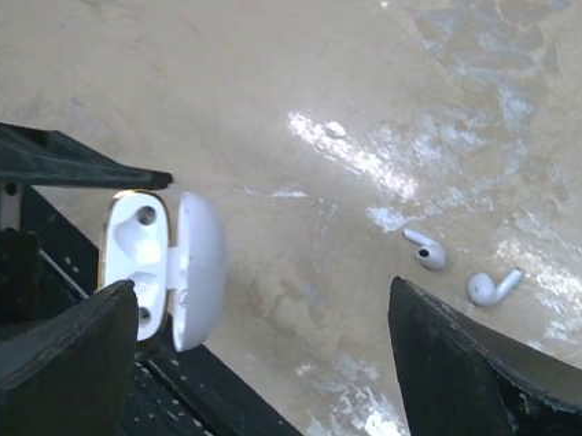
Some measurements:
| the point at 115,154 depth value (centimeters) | 43.0 |
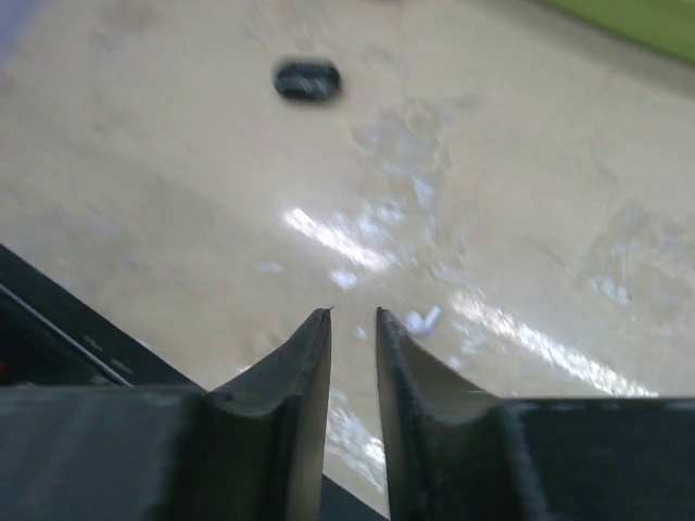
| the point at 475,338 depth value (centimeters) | 32.8 |
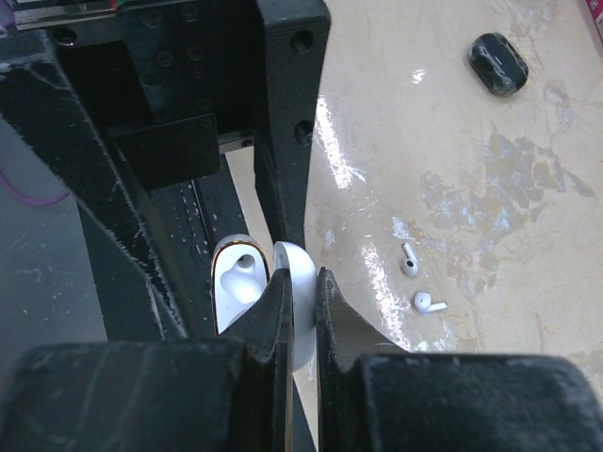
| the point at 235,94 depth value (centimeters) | 14.3 |
